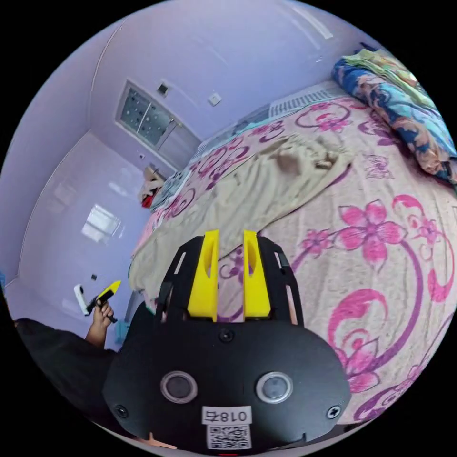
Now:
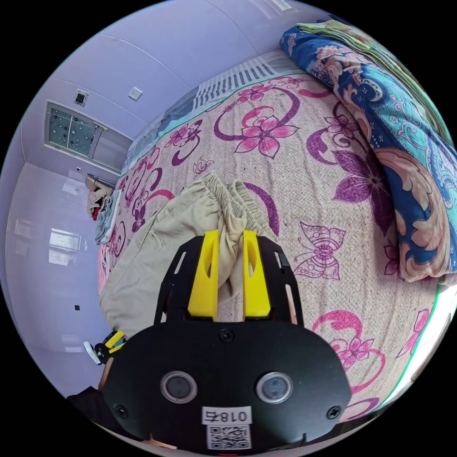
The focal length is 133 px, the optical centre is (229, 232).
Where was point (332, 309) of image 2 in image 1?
[397, 194]
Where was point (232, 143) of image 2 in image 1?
[310, 129]
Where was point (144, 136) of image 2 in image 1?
[216, 137]
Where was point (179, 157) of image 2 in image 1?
[265, 139]
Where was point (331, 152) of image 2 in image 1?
[369, 131]
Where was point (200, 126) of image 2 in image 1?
[280, 124]
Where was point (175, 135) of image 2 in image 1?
[257, 131]
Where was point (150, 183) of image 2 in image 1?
[233, 156]
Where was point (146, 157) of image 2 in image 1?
[223, 147]
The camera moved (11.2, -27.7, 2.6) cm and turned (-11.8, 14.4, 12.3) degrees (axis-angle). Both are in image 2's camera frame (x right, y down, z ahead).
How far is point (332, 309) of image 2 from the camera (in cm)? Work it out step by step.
In image 1: (397, 194)
Lens distortion: too large to triangulate
Depth by eye ≈ 14.0 cm
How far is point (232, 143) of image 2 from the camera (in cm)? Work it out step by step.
In image 1: (310, 129)
Lens distortion: too large to triangulate
Depth by eye ≈ 28.9 cm
